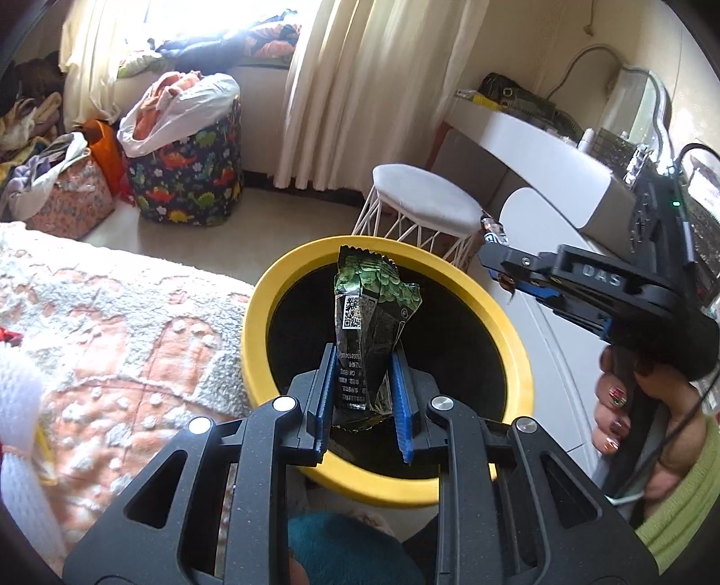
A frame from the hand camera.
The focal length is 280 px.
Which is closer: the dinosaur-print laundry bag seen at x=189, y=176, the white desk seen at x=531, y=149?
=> The white desk.
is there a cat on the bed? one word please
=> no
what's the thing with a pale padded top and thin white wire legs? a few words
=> a small stool
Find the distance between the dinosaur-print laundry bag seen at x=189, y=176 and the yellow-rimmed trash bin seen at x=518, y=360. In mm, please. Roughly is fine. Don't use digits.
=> One thousand sixty-seven millimetres.
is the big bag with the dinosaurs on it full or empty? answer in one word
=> full
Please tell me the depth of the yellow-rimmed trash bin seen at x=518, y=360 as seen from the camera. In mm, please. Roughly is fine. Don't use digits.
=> Two hundred forty-two millimetres.
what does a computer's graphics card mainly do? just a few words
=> renders images for the display
